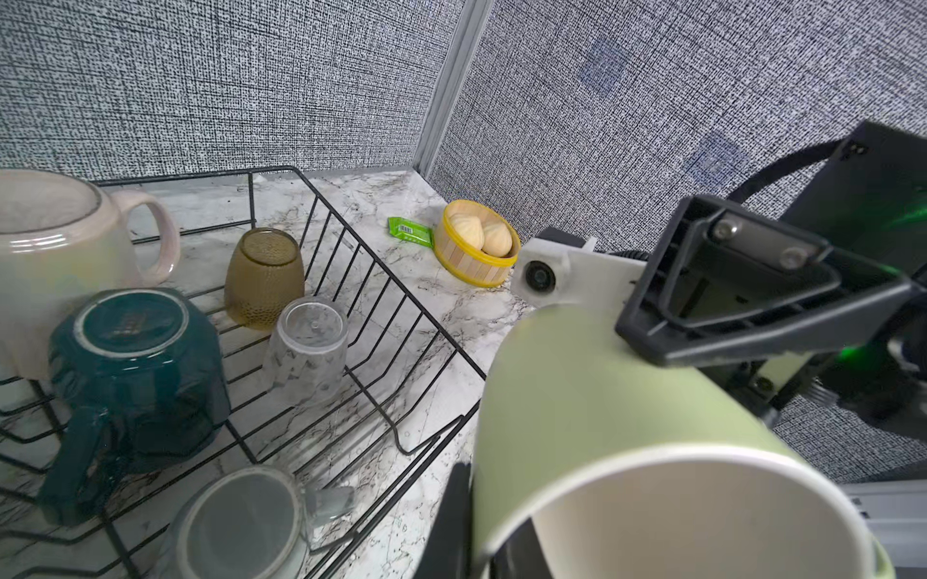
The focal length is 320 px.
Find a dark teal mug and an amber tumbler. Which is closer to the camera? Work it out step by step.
Dark teal mug: at (133, 351), depth ≈ 17.6 cm
Amber tumbler: at (265, 266), depth ≈ 29.7 cm
Comparison: 17.6 < 29.7
Closer: dark teal mug
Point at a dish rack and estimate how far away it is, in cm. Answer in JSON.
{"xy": [333, 443], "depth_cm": 31.5}
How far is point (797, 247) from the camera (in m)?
0.096
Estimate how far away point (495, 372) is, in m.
0.109
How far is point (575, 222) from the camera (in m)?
0.624
